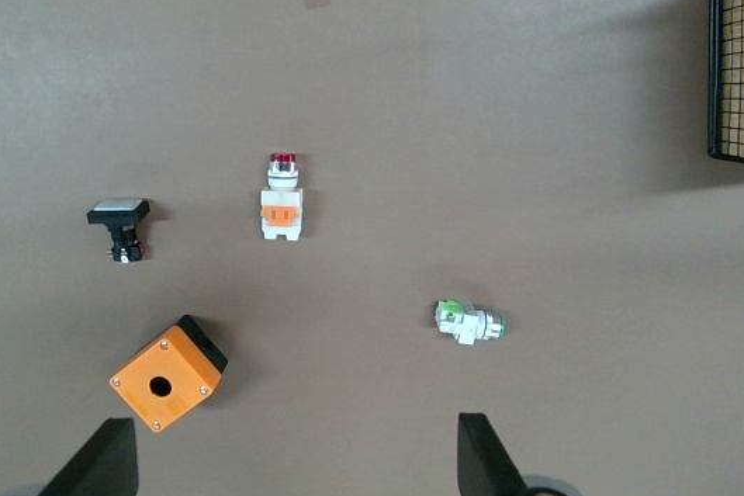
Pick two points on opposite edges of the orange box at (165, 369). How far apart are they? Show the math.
Physical span: about 7.4 cm
Edges: (146, 346), (196, 405)
Span in pixels = sqrt((196 - 146)^2 + (405 - 346)^2) = 77 px
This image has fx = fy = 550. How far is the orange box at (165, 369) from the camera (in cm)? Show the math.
Distance from the camera = focal length * physical span / span in pixels = 550 * 7.4 / 77 = 52.9 cm
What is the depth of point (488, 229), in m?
0.536
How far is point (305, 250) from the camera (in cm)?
55.2
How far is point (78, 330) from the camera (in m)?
0.584
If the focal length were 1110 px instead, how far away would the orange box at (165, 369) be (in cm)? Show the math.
Distance from the camera = focal length * physical span / span in pixels = 1110 * 7.4 / 77 = 106.7 cm
